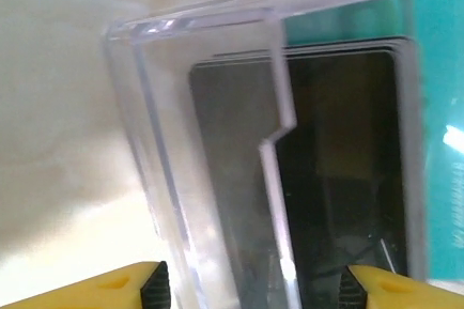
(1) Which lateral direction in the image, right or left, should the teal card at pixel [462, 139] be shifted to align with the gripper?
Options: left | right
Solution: left
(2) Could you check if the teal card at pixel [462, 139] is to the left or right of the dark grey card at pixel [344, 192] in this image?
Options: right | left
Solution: right
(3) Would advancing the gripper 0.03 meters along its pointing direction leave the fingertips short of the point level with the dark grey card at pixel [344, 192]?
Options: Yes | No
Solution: No
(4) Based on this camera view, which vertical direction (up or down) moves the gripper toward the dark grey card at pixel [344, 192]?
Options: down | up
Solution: up
